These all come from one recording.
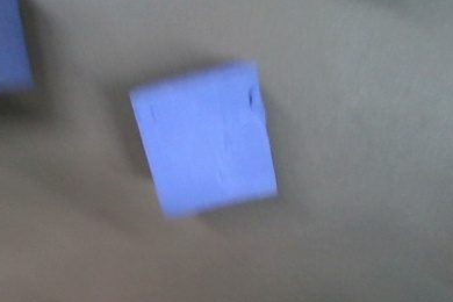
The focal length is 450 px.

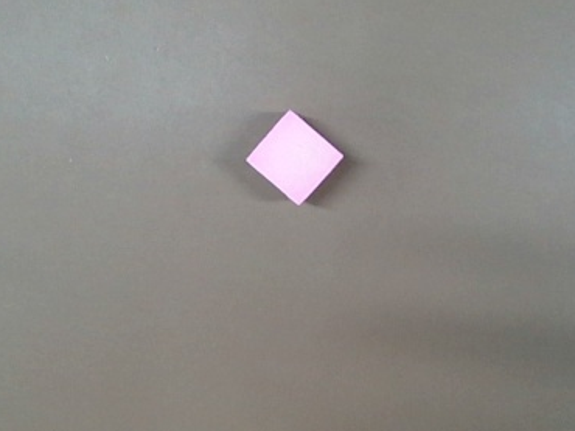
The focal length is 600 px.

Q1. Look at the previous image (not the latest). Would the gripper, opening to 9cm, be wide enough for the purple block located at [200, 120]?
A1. yes

